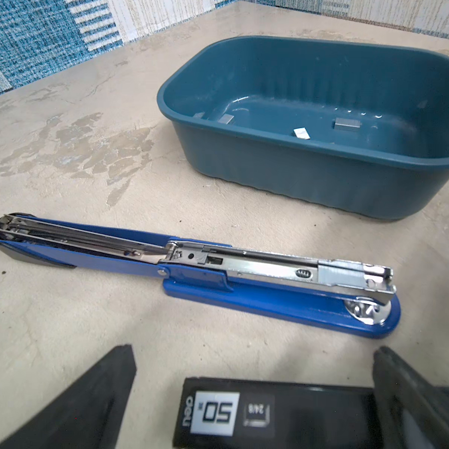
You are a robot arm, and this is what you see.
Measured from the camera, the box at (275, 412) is 0.10 m away.
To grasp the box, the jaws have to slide right.
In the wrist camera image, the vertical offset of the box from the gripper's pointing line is 0.02 m down.
